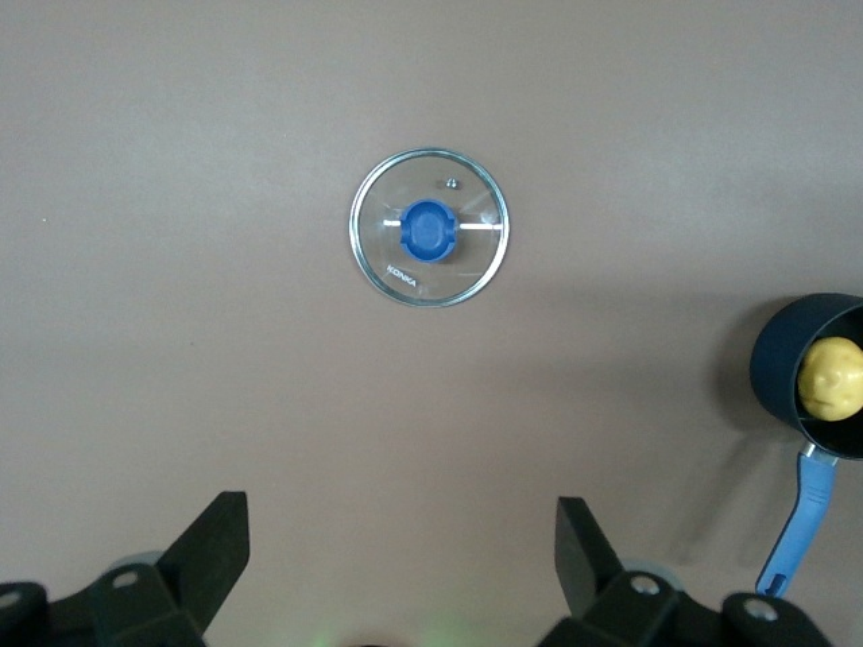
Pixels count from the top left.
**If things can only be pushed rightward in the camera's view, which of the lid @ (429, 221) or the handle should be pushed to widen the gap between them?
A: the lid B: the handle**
B: the handle

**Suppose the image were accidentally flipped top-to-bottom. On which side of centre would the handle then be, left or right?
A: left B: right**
B: right

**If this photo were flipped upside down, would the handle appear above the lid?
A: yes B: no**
A: yes

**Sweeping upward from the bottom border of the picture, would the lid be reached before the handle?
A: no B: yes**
A: no

